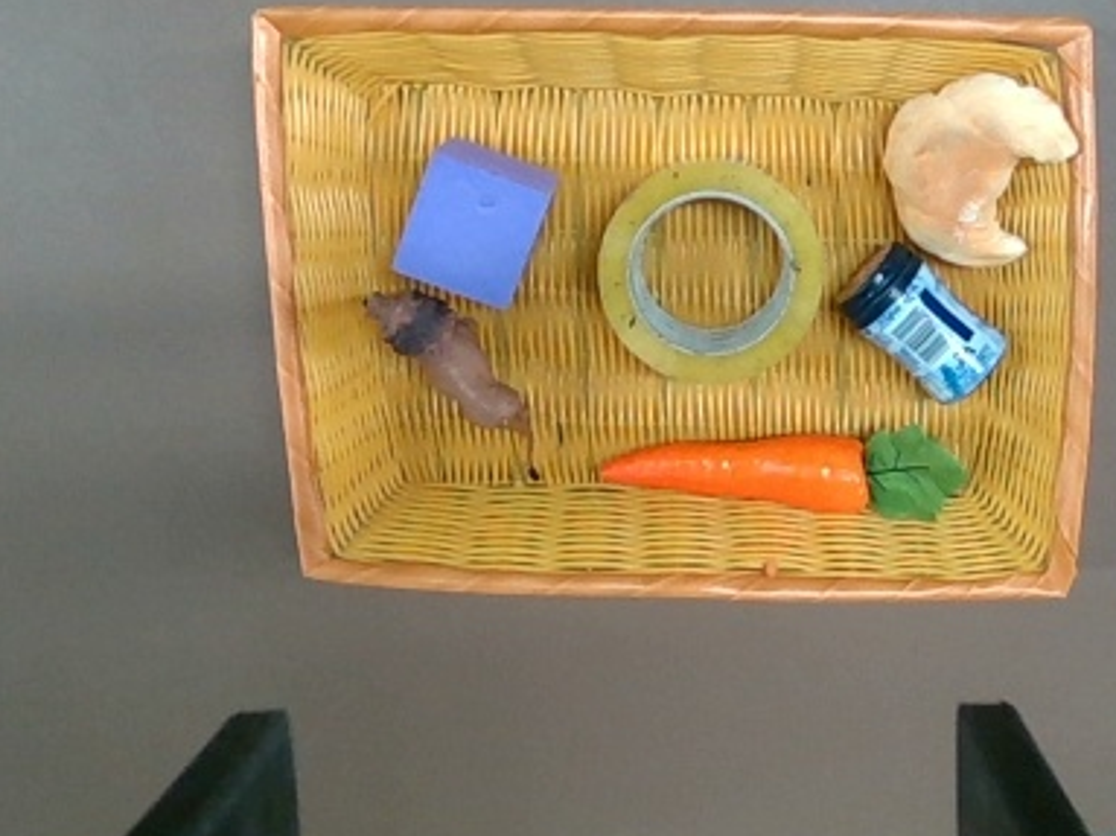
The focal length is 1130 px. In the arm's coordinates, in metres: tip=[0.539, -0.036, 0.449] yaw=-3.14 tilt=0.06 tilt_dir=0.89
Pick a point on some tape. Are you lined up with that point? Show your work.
Tape: at (686, 351)
Spot straight below the gripper: (707, 288)
Gap right in the image ≈ -0.010 m
Gap up in the image ≈ -0.025 m
Image right, in the arm's axes = (cos(yaw), sin(yaw)) = (cos(-3.14), sin(-3.14)) = (-1.000, -0.002)
Image up, in the arm's axes = (-sin(yaw), cos(yaw)) = (0.002, -1.000)
Move = gap right · image right + gap up · image up = -0.010 · (-1.000, -0.002) + (-0.025) · (0.002, -1.000) = (0.010, 0.025) m
Goal = tip + move = (0.539, -0.036) + (0.010, 0.025) = (0.549, -0.011) m
Distance to move = √(0.010² + 0.025²) = 0.027 m
Lined up (within 0.02 m)? 0.027 ≥ 0.02, so no
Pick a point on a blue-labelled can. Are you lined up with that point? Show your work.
Blue-labelled can: at (893, 301)
Spot straight below the gripper: (707, 288)
Gap right in the image ≈ 0.093 m
Gap up in the image ≈ -0.001 m
Image right, in the arm's axes = (cos(yaw), sin(yaw)) = (cos(-3.14), sin(-3.14)) = (-1.000, -0.002)
Image up, in the arm's axes = (-sin(yaw), cos(yaw)) = (0.002, -1.000)
Move = gap right · image right + gap up · image up = 0.093 · (-1.000, -0.002) + (-0.001) · (0.002, -1.000) = (-0.093, 0.001) m
Goal = tip + move = (0.539, -0.036) + (-0.093, 0.001) = (0.446, -0.035) m
Distance to move = √((-0.093)² + 0.001²) = 0.093 m
Lined up (within 0.02 m)? 0.093 ≥ 0.02, so no
